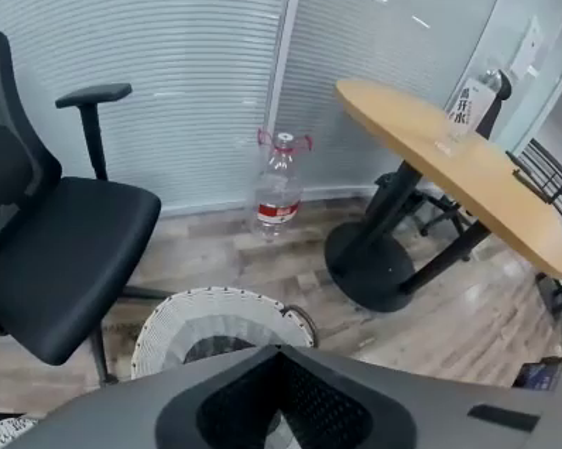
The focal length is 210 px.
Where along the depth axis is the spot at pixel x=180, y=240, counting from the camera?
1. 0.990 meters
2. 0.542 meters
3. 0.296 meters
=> 1.
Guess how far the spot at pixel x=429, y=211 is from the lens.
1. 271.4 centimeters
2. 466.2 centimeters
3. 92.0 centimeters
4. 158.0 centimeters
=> 4.
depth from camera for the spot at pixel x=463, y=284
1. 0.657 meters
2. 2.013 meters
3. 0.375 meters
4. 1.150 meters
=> 4.
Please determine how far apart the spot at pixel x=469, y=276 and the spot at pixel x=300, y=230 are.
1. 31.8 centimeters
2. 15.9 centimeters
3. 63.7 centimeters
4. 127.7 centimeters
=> 4.
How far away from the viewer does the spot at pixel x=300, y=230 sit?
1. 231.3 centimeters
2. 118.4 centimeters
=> 2.
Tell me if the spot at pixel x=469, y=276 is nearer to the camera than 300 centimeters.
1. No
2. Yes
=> 2.
